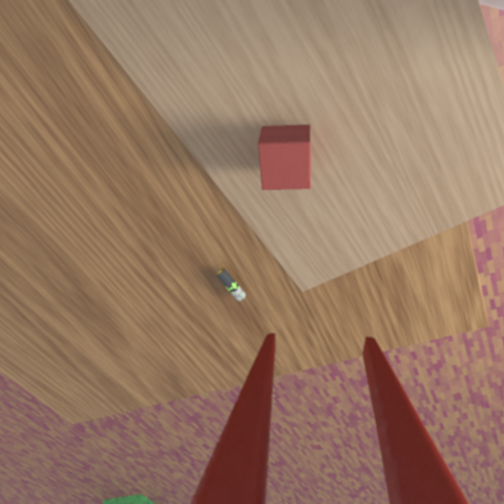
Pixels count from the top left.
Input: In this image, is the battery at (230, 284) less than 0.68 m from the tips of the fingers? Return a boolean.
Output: true
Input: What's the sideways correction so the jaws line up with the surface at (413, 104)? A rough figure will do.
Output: 10 cm to the right
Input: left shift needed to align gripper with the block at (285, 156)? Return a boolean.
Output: true
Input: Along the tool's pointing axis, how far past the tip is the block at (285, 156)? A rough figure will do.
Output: 26 cm
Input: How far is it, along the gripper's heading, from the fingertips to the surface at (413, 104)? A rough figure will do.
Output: 30 cm
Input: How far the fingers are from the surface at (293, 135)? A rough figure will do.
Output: 28 cm
